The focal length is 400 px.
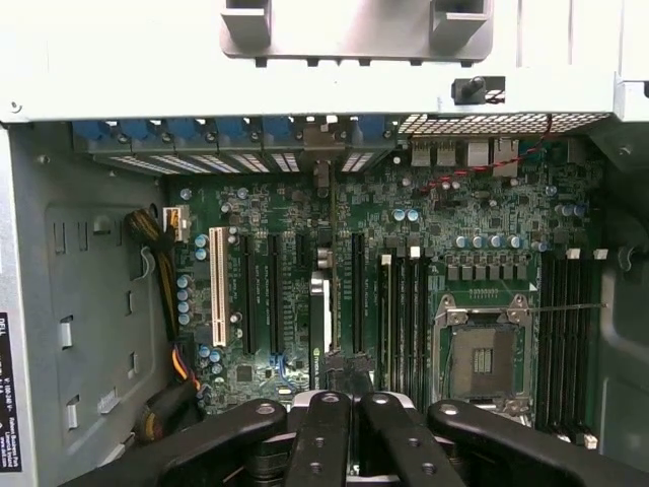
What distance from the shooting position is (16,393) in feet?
0.508

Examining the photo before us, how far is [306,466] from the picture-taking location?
7.5cm

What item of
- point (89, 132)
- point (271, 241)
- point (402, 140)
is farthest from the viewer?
point (271, 241)

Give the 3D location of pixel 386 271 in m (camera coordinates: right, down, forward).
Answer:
(0.044, 0.016, 0.279)

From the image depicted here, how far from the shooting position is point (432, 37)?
0.299 metres

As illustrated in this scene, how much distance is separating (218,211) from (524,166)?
0.753 ft

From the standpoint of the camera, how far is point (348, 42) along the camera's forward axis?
0.301 m

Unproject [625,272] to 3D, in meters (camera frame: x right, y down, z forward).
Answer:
(0.218, 0.017, 0.286)

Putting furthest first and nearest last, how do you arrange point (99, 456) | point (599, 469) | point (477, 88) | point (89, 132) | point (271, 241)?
point (271, 241)
point (99, 456)
point (89, 132)
point (477, 88)
point (599, 469)

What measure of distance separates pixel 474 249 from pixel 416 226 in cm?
4.7

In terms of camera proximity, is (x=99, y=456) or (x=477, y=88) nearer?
(x=477, y=88)

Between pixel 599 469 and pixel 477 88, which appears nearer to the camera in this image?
pixel 599 469

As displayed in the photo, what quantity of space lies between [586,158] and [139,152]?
0.928 feet

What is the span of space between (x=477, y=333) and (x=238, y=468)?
9.80 inches

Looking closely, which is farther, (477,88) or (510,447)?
(477,88)

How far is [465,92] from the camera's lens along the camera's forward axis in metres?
0.143

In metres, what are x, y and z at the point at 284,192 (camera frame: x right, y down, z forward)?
(-0.029, -0.041, 0.294)

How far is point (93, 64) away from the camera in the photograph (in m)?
0.299

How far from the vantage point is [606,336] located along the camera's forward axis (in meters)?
0.301

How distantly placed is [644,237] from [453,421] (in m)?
0.256

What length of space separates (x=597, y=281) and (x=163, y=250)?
1.028ft

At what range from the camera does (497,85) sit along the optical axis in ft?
0.473

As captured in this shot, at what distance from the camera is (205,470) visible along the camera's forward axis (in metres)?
0.086
